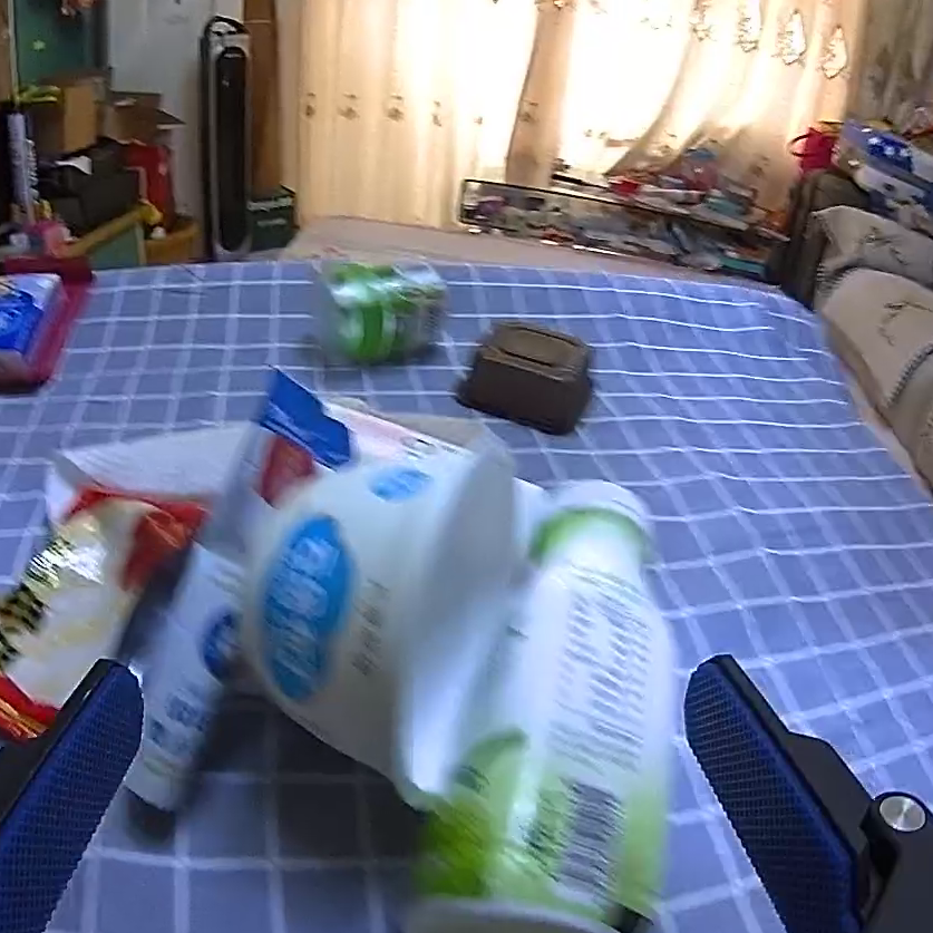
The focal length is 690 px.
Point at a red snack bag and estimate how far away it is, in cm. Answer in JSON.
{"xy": [30, 645], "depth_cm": 20.2}
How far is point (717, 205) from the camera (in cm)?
229.8
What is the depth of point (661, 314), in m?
0.449
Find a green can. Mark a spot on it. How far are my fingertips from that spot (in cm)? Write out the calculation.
Where the fingertips would meet: pixel (405, 661), depth ≈ 13.1 cm
Green can: pixel (377, 313), depth ≈ 36.4 cm
Forward = object depth − fingertip depth = 36.4 − 13.1 = 23.3 cm
Right of the fingertips ≈ -1.6 cm
Down from the fingertips ≈ -12.5 cm
Straight-line distance = √(forward² + right² + down²) = √(23.3² + (-1.6)² + (-12.5)²) = 26.5 cm
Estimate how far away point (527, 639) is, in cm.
16.2
